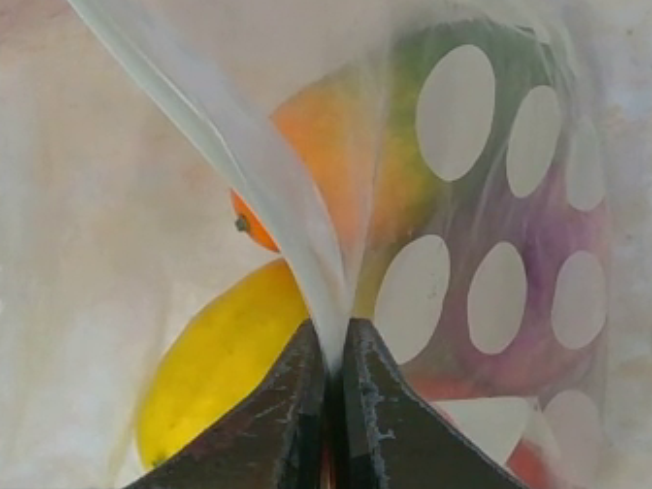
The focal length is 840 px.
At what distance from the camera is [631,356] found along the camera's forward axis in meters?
0.303

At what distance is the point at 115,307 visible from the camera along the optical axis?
383 mm

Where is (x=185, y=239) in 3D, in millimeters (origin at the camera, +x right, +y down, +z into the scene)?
(-62, -2, 373)

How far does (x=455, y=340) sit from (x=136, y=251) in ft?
0.705

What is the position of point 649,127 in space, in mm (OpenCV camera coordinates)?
(120, -44, 307)

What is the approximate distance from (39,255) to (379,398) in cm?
32.3

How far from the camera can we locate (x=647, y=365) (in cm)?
30.1

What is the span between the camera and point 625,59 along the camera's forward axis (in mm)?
311

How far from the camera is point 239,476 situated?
82 mm

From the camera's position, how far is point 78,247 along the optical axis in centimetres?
39.1

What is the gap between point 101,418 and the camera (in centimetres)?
38.0

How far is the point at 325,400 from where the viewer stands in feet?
0.359

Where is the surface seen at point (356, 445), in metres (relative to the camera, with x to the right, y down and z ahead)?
(0.003, 0.022, 0.091)

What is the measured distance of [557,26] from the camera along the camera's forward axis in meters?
0.315

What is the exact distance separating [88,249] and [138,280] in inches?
1.19

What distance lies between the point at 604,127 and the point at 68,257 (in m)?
0.242
